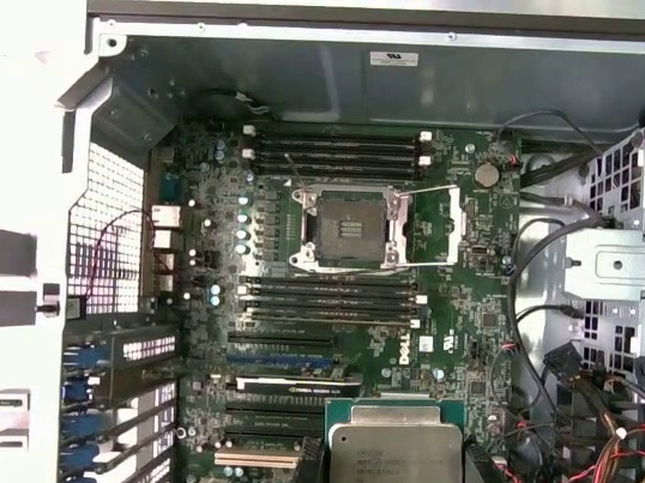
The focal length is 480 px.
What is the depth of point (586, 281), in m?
0.33
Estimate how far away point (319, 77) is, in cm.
33.1
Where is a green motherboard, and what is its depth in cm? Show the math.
Location: (300, 311)
Edges: (171, 308), (504, 303)
Apparent size = sqrt((504 - 171)**2 + (308 - 303)**2) = 333 px
Real size ~ 28.7 cm
Distance = focal length * real size / apparent size = 480 * 28.7 / 333 = 41.4 cm
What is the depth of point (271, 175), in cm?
41.0
